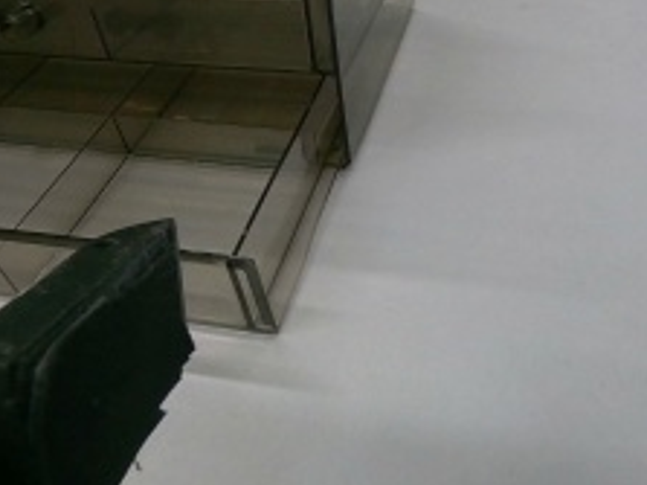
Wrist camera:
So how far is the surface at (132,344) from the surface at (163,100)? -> 18.8 cm
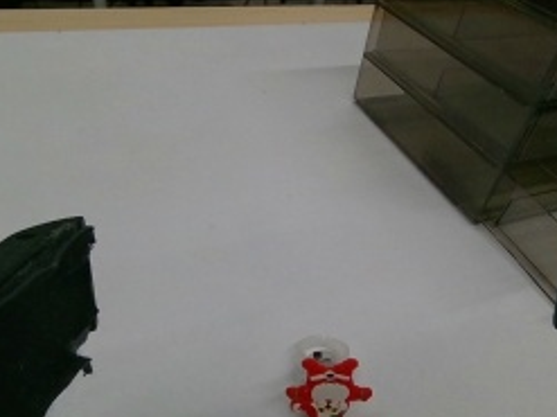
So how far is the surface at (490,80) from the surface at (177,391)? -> 19.8 cm
